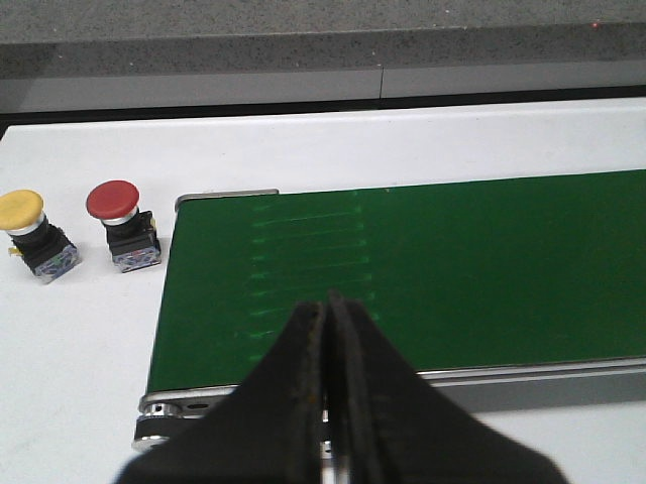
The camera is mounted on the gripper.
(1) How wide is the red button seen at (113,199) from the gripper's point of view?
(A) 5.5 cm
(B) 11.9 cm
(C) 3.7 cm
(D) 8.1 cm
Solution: C
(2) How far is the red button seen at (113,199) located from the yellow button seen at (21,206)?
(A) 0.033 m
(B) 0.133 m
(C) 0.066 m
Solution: C
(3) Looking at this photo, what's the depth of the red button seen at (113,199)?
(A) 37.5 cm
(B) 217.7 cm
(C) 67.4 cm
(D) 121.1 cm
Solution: A
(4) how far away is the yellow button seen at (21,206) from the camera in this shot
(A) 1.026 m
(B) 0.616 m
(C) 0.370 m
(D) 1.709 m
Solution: C
